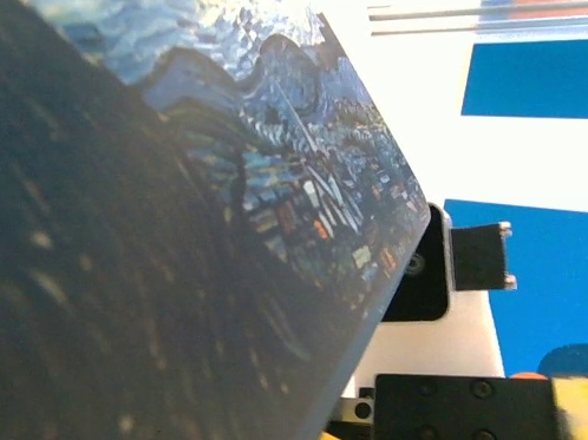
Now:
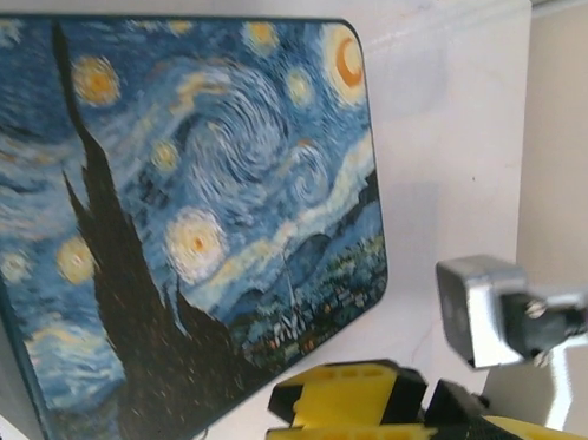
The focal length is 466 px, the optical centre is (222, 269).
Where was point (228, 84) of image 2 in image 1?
out of view
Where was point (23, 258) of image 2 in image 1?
out of view
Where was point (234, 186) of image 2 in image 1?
out of view
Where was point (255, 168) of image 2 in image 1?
out of view
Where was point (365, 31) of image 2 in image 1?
out of view
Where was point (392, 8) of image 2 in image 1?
out of view
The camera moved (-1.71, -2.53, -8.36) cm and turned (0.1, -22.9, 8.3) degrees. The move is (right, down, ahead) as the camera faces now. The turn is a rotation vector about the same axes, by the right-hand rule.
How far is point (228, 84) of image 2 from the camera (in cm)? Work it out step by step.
Match in image 1: out of view, so can't triangulate
Estimated depth ≈ 15.1 cm
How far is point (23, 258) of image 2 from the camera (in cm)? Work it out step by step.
Match in image 1: out of view, so can't triangulate
Estimated depth ≈ 11.1 cm
